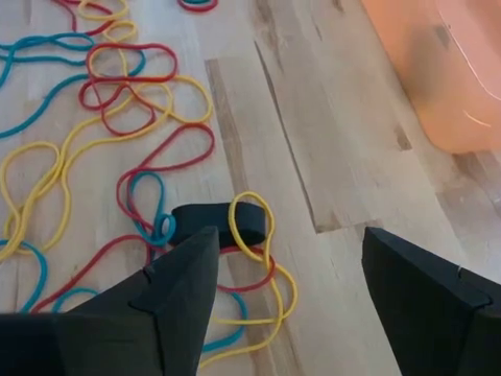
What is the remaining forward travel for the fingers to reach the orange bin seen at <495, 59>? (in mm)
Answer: 206 mm
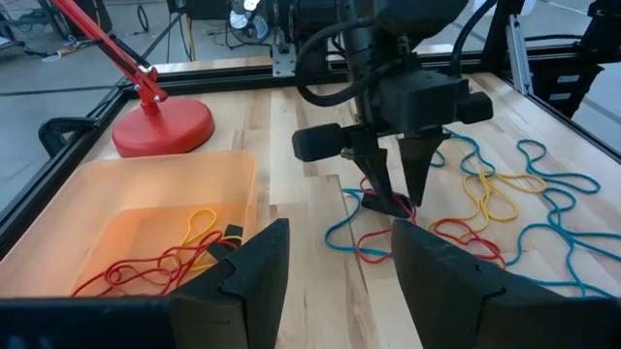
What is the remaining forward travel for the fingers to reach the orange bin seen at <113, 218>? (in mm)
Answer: 220 mm
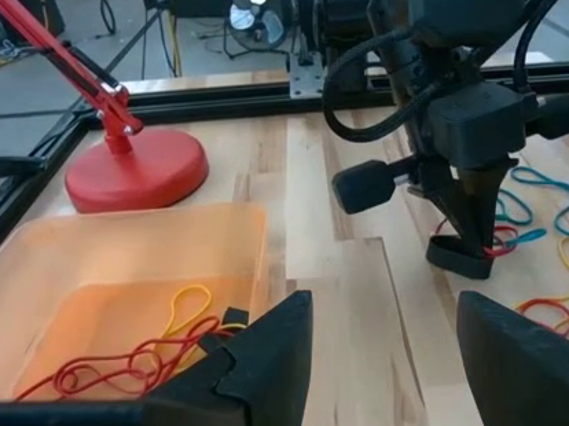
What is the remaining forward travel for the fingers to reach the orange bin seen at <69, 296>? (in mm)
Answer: 223 mm
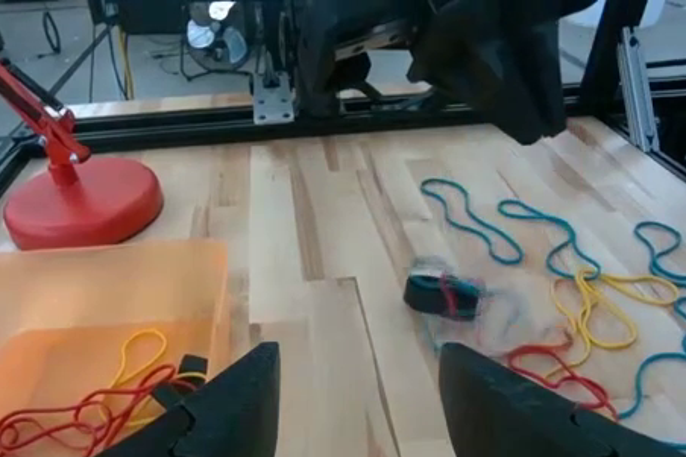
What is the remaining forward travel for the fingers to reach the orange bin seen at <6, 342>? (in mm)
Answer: 223 mm
